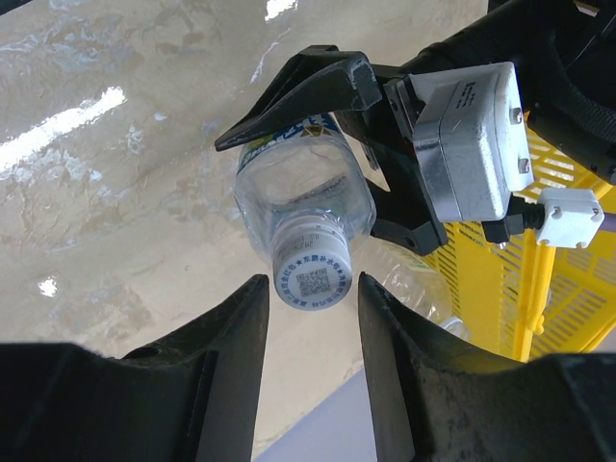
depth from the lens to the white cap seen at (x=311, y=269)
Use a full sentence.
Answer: The camera is 13.8 cm from the white cap seen at (x=311, y=269).
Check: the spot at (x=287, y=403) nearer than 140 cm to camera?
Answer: yep
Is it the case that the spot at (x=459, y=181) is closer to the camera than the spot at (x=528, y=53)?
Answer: yep
